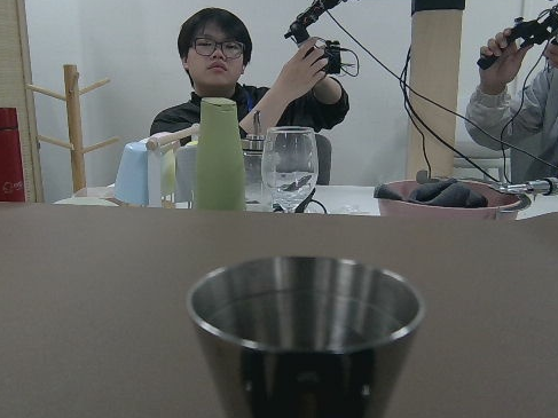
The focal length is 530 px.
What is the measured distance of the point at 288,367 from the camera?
132mm

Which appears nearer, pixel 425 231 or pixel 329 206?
pixel 425 231

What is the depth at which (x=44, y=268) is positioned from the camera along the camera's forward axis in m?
0.456

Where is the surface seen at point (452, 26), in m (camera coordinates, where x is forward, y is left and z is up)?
(1.117, -0.359, 0.380)

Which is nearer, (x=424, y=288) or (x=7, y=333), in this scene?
(x=7, y=333)

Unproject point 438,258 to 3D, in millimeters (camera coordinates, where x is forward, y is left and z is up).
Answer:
(485, -142, -44)

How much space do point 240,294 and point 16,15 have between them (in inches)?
73.43

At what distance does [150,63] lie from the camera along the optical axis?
2486mm

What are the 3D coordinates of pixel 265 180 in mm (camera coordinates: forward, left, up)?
(719, 19, 39)

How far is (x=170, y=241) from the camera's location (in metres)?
0.532

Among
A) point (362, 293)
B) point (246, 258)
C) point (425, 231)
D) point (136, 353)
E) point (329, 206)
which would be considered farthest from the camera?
point (329, 206)

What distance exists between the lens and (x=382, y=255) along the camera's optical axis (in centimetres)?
49.2

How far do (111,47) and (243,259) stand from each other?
229.6 centimetres

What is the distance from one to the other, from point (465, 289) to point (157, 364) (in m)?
0.240

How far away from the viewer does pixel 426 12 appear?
1.119 metres

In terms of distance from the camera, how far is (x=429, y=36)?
112.9cm

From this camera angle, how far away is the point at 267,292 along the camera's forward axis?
0.184 metres

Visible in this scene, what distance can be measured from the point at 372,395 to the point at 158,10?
254.1 cm

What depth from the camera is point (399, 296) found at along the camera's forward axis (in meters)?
0.180

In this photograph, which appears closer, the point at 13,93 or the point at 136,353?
the point at 136,353

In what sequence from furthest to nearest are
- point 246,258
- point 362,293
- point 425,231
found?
point 425,231
point 246,258
point 362,293

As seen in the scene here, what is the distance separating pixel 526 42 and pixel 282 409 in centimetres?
124.4

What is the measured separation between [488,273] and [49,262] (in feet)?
1.245
